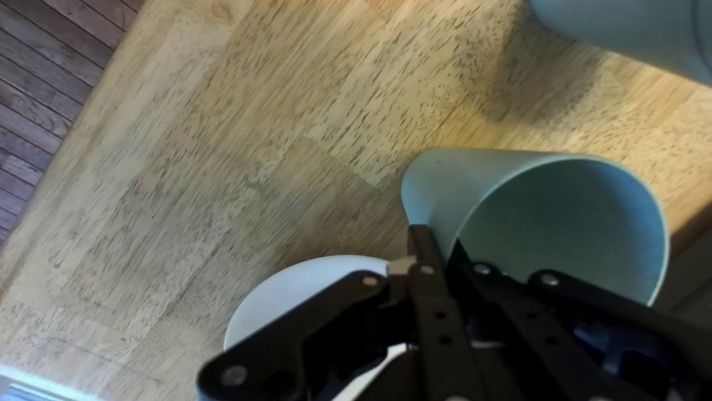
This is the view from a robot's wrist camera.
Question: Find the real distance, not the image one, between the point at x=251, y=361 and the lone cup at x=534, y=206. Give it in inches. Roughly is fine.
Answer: I'd say 6 inches.

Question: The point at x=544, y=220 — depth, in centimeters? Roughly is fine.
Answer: About 20 centimeters.

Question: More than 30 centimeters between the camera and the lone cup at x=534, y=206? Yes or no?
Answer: no

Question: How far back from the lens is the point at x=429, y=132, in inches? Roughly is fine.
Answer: The point at x=429, y=132 sits about 10 inches away.

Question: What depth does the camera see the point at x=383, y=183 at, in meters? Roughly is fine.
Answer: The point at x=383, y=183 sits about 0.28 meters away.

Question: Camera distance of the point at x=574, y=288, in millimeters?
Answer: It's about 116 millimeters away.

